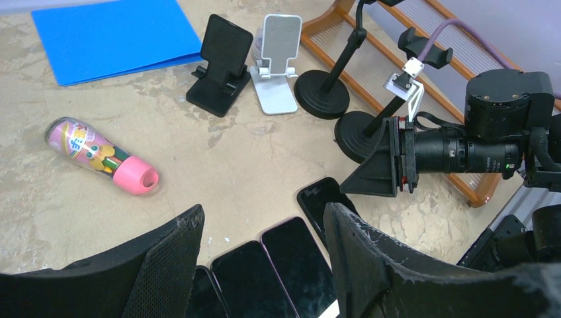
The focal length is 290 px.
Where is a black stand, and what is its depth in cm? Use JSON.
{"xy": [225, 76], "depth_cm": 43.5}
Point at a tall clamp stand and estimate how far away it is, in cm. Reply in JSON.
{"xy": [357, 126], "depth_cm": 52.1}
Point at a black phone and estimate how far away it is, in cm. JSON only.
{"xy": [320, 193], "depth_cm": 44.0}
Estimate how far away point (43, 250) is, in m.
0.307
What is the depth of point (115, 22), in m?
0.476
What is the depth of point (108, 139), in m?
0.387
